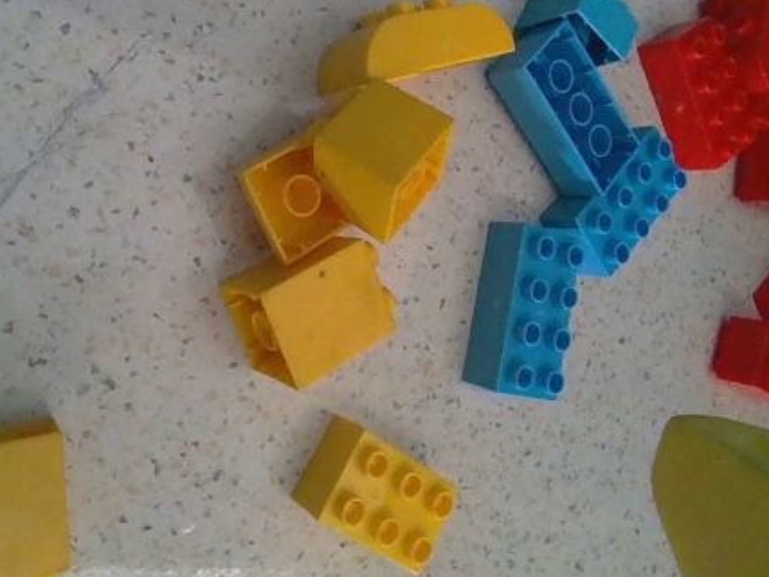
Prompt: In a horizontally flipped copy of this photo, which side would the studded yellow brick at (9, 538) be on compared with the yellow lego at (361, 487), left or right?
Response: Right

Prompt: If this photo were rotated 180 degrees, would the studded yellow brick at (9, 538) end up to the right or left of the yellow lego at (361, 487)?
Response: Right

